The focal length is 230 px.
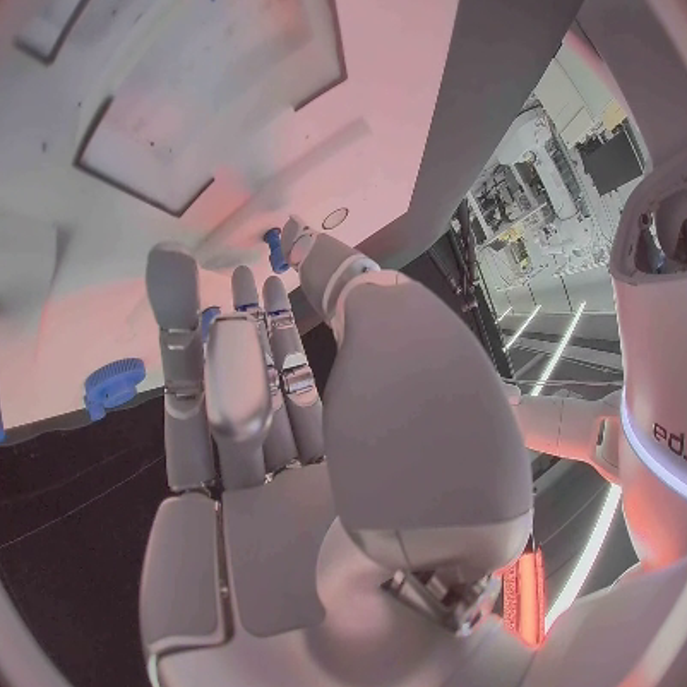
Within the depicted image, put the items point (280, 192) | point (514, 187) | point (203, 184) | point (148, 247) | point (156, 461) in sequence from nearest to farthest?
point (203, 184), point (148, 247), point (280, 192), point (156, 461), point (514, 187)

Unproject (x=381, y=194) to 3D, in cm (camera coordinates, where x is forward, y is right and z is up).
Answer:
(17.9, 3.2, 10.1)

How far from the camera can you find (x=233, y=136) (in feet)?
0.175

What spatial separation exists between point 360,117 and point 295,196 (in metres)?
0.049

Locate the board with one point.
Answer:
[144,53]

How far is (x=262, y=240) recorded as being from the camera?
0.448 feet

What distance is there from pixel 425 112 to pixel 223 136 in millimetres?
123

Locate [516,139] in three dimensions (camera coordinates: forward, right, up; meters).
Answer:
(1.701, 1.906, 1.742)

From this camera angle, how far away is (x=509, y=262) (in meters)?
3.008

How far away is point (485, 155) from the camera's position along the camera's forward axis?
8.57 inches

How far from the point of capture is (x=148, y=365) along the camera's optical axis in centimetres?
19.2

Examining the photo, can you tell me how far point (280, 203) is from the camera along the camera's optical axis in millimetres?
114

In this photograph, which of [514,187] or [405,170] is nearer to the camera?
[405,170]

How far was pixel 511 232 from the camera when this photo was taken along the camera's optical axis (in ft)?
8.484

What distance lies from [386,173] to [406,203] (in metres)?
0.091

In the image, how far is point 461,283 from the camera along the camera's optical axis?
0.672m

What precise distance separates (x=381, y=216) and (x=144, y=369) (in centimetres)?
26.6

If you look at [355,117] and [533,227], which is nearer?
[355,117]
